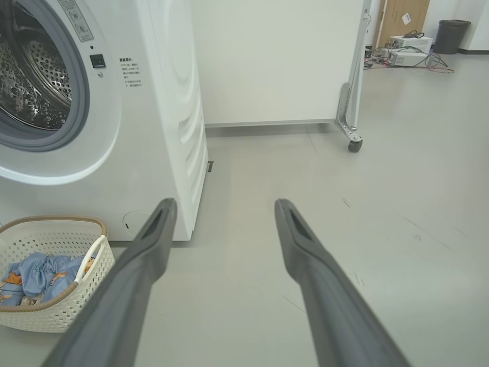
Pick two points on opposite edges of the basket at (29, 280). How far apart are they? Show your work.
True size ≈ 25.8 cm
Opposite edges: (27, 330), (32, 217)
Apparent size = √((32 - 27)² + (330 - 217)²) = 113 px
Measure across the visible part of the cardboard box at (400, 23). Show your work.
True size ≈ 44.3 cm
Opposite edges: (376, 23), (423, 23)
Apparent size = 423 - 376 = 47 px
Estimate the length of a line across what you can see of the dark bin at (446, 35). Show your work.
True size ≈ 21.9 cm
Opposite edges: (437, 33), (462, 39)
Apparent size = √((462 - 437)² + (39 - 33)²) = 26 px
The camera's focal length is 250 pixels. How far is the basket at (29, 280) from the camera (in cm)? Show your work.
Distance = focal length · true size / apparent size = 250 · 25.8 / 113 = 57.1 cm
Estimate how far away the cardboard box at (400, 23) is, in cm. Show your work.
Distance = focal length · true size / apparent size = 250 · 44.3 / 47 = 235.6 cm
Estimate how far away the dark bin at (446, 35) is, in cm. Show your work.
Distance = focal length · true size / apparent size = 250 · 21.9 / 26 = 210.6 cm
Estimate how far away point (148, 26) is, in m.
0.392
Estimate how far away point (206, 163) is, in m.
0.976
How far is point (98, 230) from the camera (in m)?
0.581
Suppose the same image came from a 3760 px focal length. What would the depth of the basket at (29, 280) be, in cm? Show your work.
Distance = focal length · true size / apparent size = 3760 · 25.8 / 113 = 858.5 cm
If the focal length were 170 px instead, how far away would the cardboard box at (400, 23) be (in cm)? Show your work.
Distance = focal length · true size / apparent size = 170 · 44.3 / 47 = 160.2 cm
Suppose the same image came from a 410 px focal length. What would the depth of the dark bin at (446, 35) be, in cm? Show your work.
Distance = focal length · true size / apparent size = 410 · 21.9 / 26 = 345.3 cm
